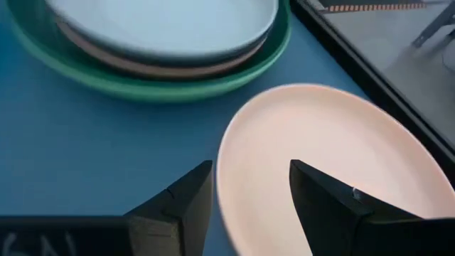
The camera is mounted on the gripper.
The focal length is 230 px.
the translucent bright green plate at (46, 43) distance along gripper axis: 3 inches.
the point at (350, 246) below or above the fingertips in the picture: Below.
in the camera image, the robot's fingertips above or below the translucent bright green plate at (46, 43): Below.
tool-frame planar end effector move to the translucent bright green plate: Left: 6 inches, then up: 2 inches.
